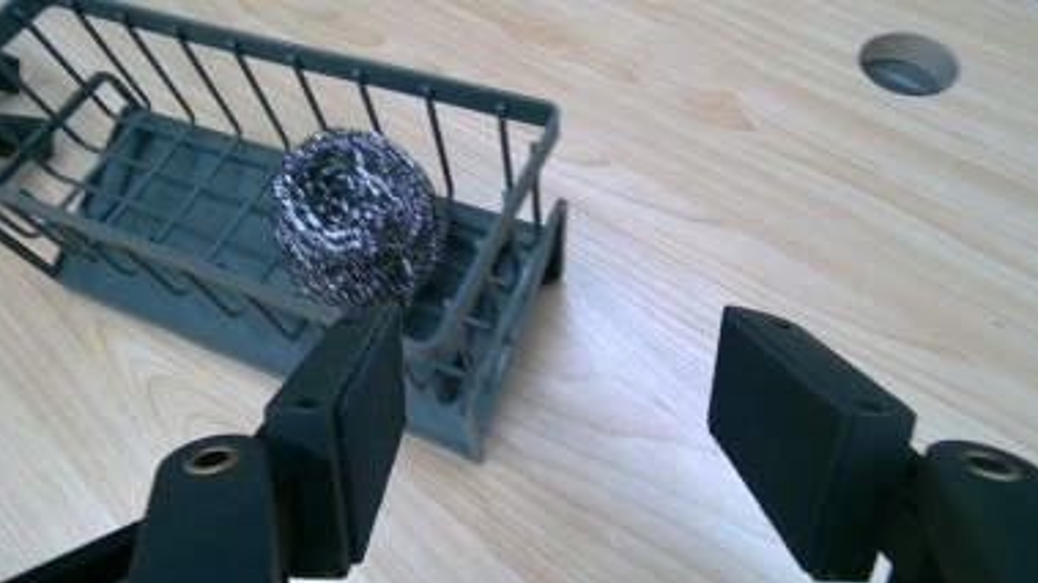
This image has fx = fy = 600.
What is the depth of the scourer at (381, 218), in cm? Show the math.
Real span ≈ 5.4 cm
Edge pixels: (275, 218), (447, 218)
Span in the image = 447 − 275 = 172 px
Depth = focal length × real span ÷ span in the image = 600 × 5.4 ÷ 172 = 18.8 cm
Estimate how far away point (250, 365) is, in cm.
26.3
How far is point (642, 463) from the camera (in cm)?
23.6
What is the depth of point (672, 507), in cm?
22.7
